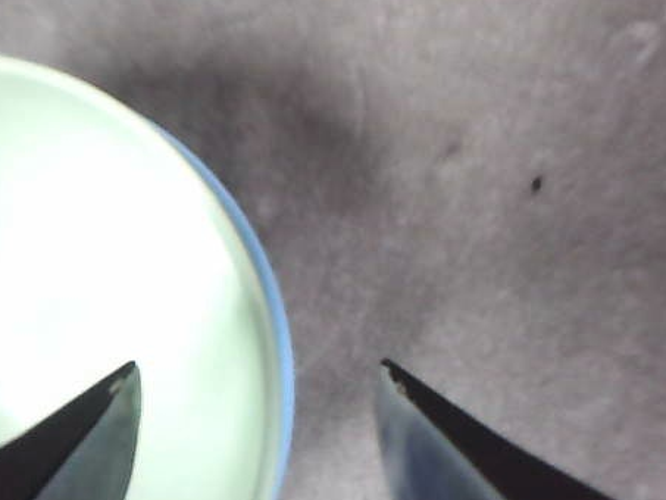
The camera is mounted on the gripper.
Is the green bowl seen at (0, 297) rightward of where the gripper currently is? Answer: no
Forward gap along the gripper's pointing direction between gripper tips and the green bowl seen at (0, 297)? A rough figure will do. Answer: 6 cm
